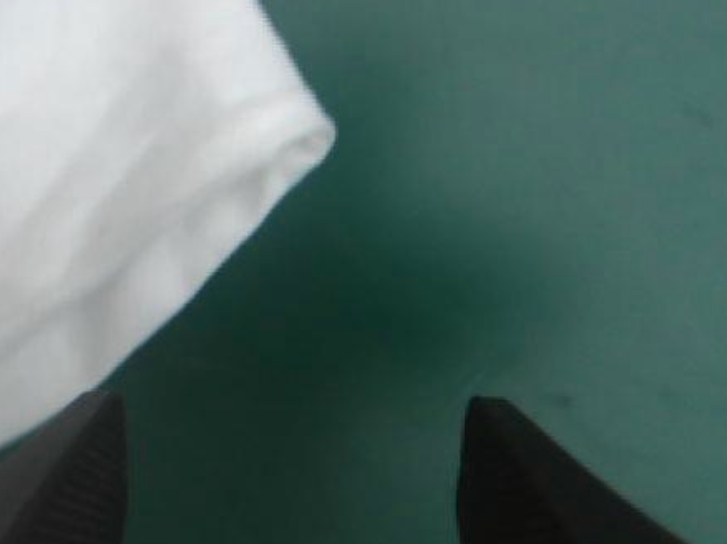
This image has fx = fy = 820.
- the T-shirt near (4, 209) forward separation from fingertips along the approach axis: 3.7cm
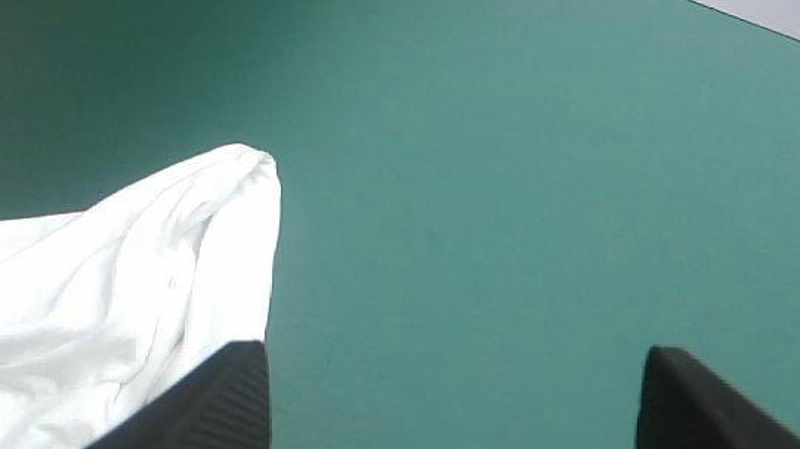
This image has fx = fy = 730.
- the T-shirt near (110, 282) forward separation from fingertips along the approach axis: 26.2cm
